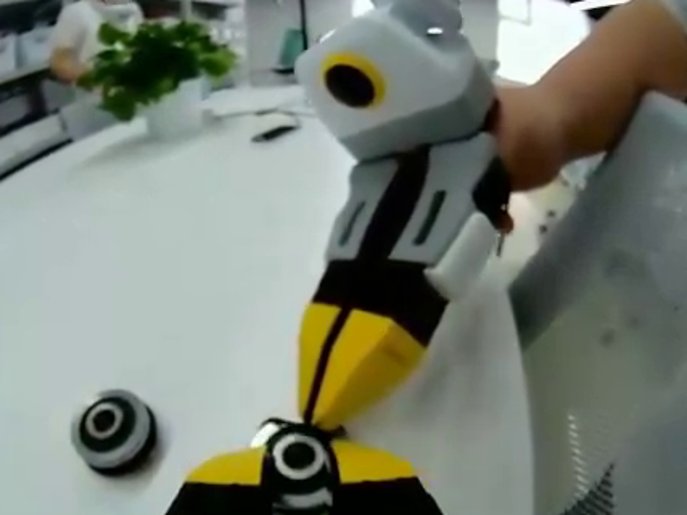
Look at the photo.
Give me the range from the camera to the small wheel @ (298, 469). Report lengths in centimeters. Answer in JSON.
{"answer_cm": 11.1}
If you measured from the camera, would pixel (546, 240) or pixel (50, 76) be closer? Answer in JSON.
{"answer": "pixel (546, 240)"}
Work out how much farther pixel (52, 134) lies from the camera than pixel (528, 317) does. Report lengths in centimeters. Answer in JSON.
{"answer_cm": 147.3}
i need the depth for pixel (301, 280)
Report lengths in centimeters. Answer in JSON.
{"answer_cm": 23.7}
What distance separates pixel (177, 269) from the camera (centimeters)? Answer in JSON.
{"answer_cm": 24.5}
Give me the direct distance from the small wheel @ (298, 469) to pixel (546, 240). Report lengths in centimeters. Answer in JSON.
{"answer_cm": 22.8}
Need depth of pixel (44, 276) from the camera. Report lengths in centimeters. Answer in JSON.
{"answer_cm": 23.4}
